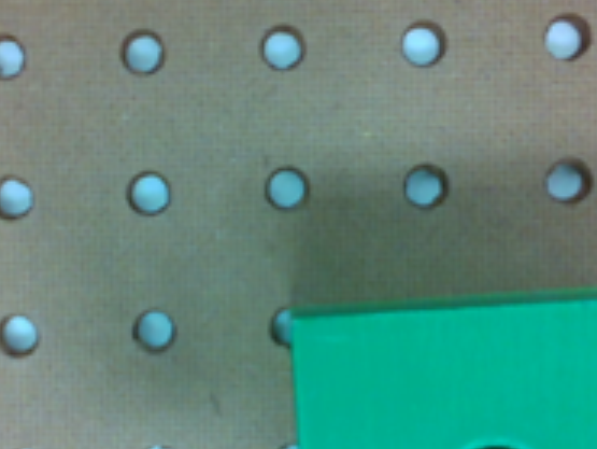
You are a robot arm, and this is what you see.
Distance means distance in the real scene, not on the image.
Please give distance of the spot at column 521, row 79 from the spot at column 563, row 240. It comes to 3.0 centimetres.
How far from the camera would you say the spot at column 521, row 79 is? That's 18.0 centimetres.
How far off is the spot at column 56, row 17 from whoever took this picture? Looks like 17.9 centimetres.
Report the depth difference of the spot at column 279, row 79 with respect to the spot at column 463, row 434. The spot at column 279, row 79 is 2.9 centimetres farther back.
